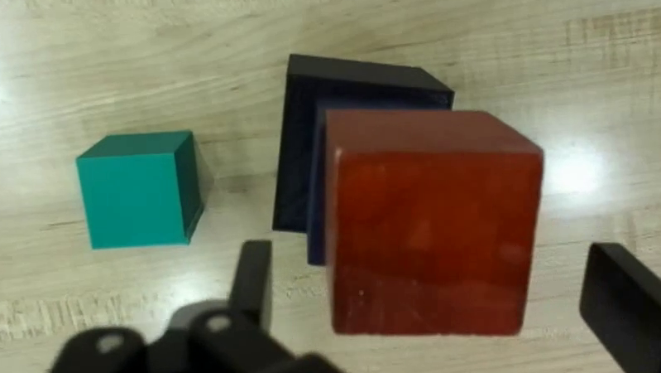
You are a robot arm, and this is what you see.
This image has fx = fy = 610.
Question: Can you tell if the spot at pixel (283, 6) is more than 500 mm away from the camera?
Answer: Nope.

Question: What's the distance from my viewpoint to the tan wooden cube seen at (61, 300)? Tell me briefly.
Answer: The camera can't see the tan wooden cube from here.

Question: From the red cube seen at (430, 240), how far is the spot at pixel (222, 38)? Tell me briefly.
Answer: Estimated: 189 mm.

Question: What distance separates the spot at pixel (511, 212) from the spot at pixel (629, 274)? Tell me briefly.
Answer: It comes to 30 mm.

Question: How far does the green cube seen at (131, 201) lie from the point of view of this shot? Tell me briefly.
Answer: Its depth is about 272 mm.

